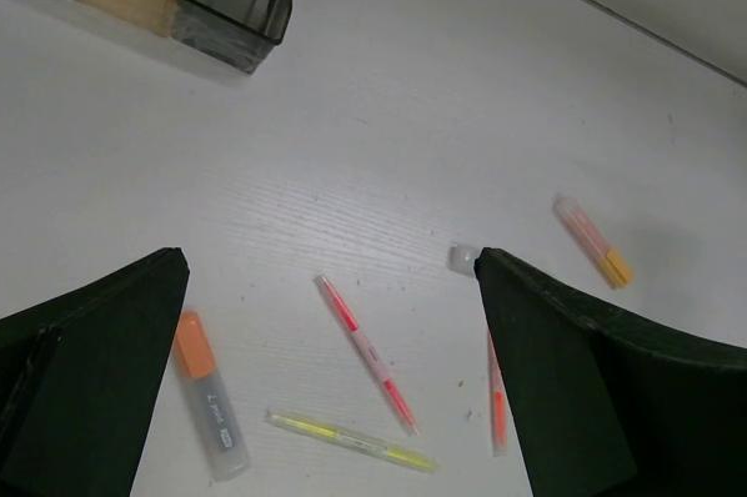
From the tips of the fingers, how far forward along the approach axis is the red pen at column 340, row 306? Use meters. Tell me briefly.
The red pen at column 340, row 306: 0.104 m.
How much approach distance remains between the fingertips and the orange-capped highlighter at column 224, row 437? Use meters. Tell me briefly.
0.006 m or so.
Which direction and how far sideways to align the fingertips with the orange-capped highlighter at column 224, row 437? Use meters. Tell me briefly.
About 0.083 m left.
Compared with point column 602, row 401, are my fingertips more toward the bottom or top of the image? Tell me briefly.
The fingertips are closer to the top edge than point column 602, row 401.
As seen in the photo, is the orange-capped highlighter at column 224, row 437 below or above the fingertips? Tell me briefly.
The orange-capped highlighter at column 224, row 437 appears below the fingertips in the photo.
